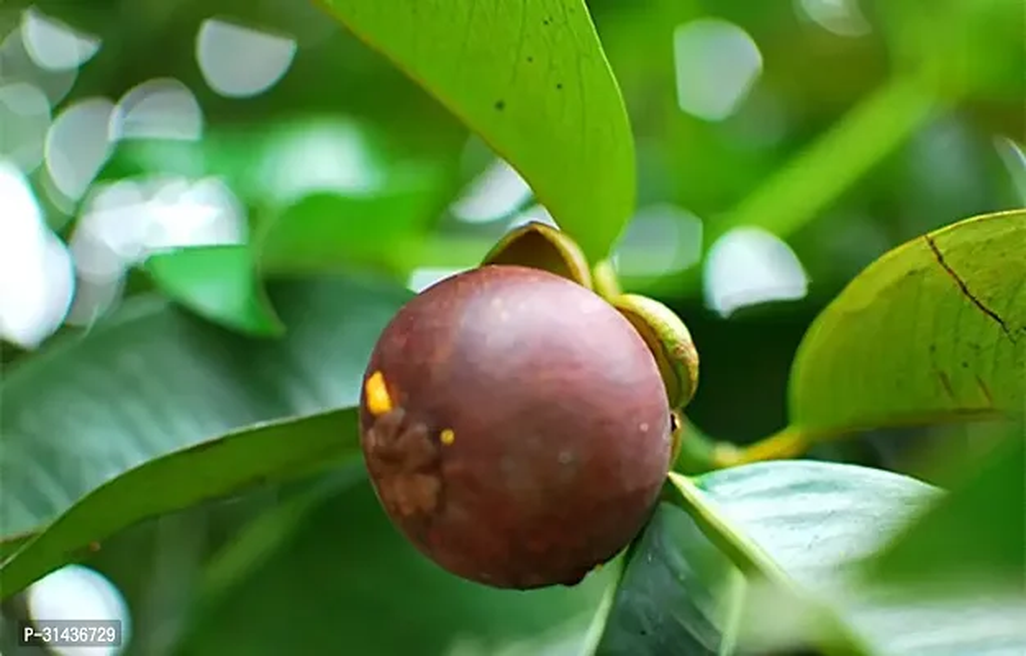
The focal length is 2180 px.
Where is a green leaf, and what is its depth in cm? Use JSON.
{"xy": [921, 335], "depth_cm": 41.9}
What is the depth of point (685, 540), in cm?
43.1
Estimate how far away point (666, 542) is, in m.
0.424
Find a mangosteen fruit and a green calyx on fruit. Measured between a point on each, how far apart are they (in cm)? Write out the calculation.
Mangosteen fruit: pixel (515, 425), depth ≈ 38.3 cm
Green calyx on fruit: pixel (607, 286), depth ≈ 44.2 cm
Difference across the image ≈ 3.2 cm
Depth difference = 44.2 - 38.3 = 5.9 cm
Total distance = √(difference across the image² + depth difference²) = √(3.2² + 5.9²) = 6.7 cm
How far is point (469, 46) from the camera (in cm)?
42.1
